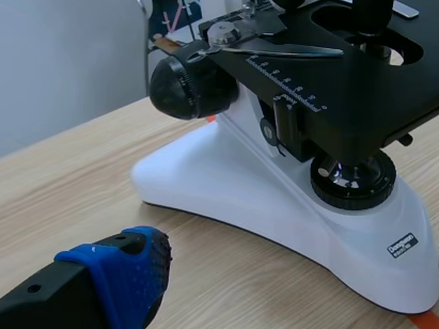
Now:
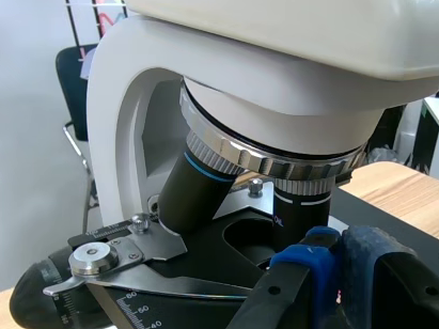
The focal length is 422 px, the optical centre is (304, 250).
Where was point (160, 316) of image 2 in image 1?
[278, 67]
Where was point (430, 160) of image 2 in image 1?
out of view
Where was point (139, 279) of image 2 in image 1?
[257, 46]
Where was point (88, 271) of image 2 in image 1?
[221, 41]
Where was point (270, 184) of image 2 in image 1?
out of view
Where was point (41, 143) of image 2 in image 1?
out of view
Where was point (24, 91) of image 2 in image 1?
out of view
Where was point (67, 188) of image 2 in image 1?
[124, 32]
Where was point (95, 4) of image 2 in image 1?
out of view
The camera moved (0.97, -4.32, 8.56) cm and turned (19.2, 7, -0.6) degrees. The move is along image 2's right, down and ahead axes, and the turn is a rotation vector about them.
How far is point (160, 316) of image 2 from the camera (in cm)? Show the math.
In image 1: (278, 67)
Lens distortion: small
Without the rotation = (278, 67) rotated by (-19.2, -7, 0.6) degrees = (230, 217)
Parallax in y = 217 - 316 = -99 px
Pixels from centre = 217 - 250 = -33 px
Depth = (focal length * move down - pixels from centre * move ahead) / parallax = (422 * (-4.32) - (-33) * 8.56) / (-99) = (-1823.04 - (-282.48)) / (-99) = -1540.56 / (-99) = 15.6 cm
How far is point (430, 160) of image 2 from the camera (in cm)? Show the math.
In image 1: out of view, so can't triangulate
Depth ~ 173.4 cm
